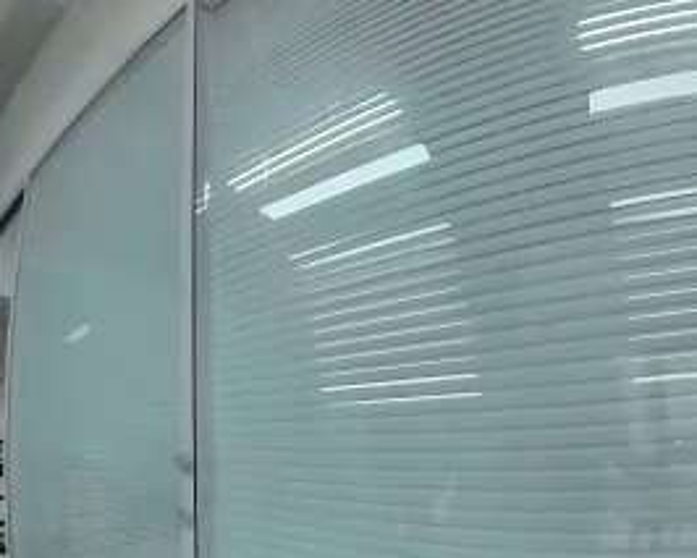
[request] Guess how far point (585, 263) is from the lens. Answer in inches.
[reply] 19.9 in
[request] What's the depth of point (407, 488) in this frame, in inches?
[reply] 20.3 in
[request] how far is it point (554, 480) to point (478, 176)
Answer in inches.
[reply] 16.3 in
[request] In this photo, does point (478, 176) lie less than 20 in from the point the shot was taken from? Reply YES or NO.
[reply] NO
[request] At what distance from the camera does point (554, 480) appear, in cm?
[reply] 44.3 cm
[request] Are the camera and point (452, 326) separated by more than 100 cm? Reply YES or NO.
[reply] NO
